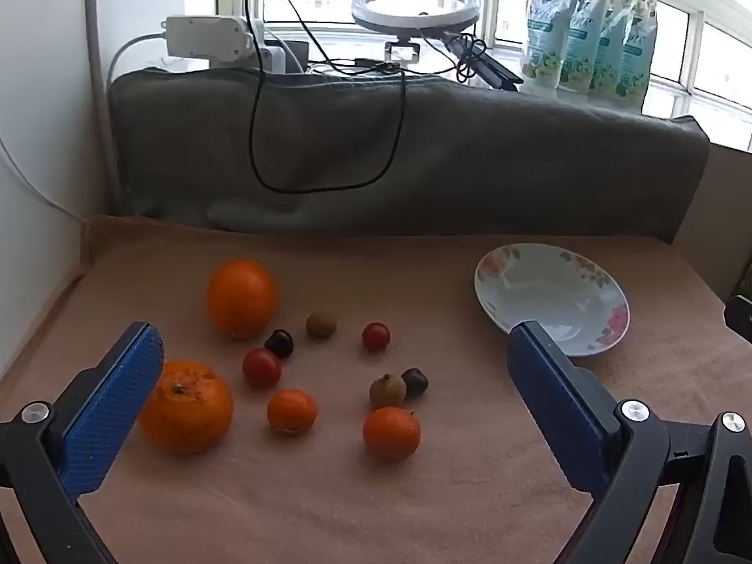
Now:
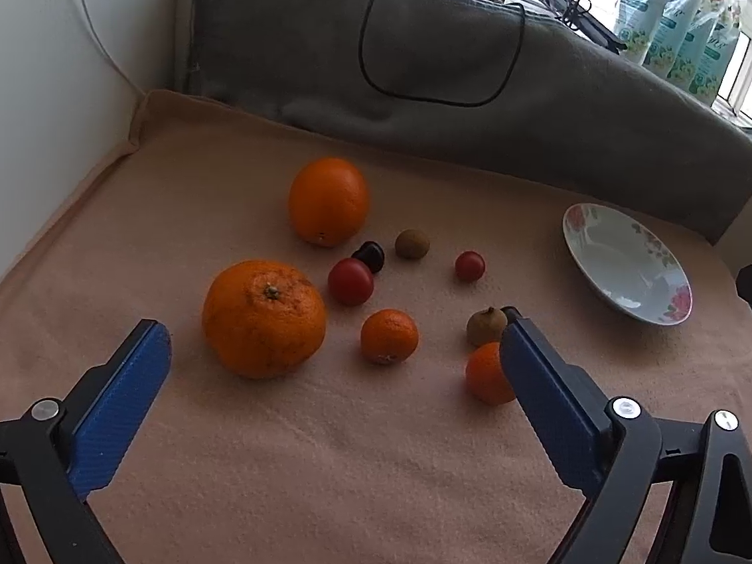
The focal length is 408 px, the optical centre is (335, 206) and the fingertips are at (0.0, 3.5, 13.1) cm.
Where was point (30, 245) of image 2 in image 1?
[7, 367]
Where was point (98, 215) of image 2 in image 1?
[60, 333]
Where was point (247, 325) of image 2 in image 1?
[162, 414]
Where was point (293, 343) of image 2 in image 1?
[199, 426]
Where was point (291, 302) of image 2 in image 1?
[194, 394]
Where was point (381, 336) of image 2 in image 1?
[280, 413]
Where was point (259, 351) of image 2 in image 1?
[174, 434]
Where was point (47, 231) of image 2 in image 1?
[21, 351]
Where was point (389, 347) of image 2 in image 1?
[288, 421]
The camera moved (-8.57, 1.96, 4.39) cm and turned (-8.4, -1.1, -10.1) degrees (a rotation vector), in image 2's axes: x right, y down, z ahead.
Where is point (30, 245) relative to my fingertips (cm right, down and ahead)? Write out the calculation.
Match in image 1: (7, 367)
Lens distortion: too large to triangulate
Depth by eye ~ 24.8 cm
Right of the camera ~ -23.5 cm
Down from the camera ~ 3.0 cm
From the fingertips = (right, down, depth) - fingertips = (-23.5, 3.0, 24.8) - (0.0, 3.5, 13.1) = (-23.5, -0.5, 11.7) cm
Between the fingers? no
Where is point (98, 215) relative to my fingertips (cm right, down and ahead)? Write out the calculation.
Match in image 1: (60, 333)
Lens distortion: too large to triangulate
Depth by eye ~ 30.1 cm
Right of the camera ~ -19.9 cm
Down from the camera ~ 0.7 cm
From the fingertips = (right, down, depth) - fingertips = (-19.9, 0.7, 30.1) - (0.0, 3.5, 13.1) = (-19.9, -2.8, 17.0) cm
Between the fingers? no
